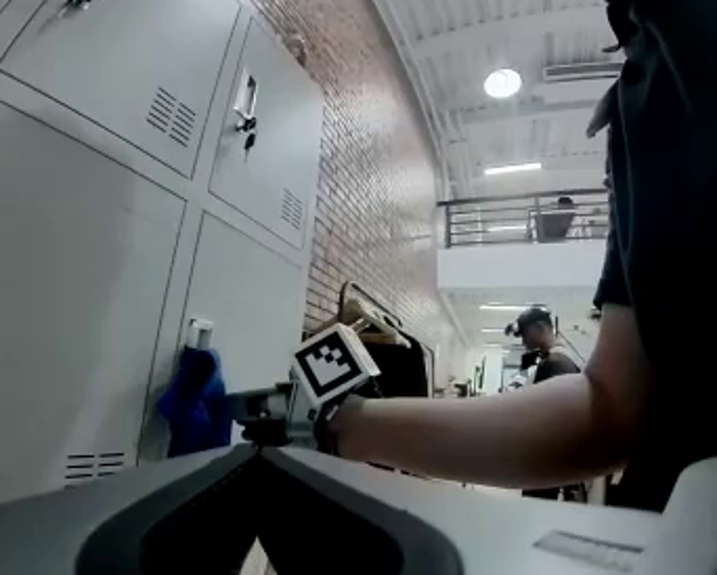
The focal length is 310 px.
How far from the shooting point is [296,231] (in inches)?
24.78

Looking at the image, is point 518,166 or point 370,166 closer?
point 370,166

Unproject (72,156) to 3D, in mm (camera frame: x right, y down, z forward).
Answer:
(-269, -137, 214)

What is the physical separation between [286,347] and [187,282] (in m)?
0.250

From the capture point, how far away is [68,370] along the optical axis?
207mm

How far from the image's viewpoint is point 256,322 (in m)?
0.483

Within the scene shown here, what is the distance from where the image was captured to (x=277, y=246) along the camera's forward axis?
56.1 cm

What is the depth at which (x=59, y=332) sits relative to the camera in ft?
0.663

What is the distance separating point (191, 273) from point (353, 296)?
1.170 m

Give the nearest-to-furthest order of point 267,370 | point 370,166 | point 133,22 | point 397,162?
point 133,22 → point 267,370 → point 370,166 → point 397,162

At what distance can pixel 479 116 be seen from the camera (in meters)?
4.959

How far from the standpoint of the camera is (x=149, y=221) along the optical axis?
0.303 metres

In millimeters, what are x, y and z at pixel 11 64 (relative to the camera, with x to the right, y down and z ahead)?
(-300, -225, 142)

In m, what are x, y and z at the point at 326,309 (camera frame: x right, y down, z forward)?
(-0.176, 0.122, 1.760)

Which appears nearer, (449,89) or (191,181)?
(191,181)

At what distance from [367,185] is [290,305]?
2053mm

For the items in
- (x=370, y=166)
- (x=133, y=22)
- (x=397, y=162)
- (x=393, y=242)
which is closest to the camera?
(x=133, y=22)

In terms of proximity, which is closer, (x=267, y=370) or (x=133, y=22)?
(x=133, y=22)

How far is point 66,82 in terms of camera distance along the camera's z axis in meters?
0.198

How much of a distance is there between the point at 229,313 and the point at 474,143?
599.4cm

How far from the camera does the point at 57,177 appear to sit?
0.201m

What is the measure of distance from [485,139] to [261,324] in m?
5.943

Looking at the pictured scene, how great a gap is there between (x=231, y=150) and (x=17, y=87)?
30.8cm
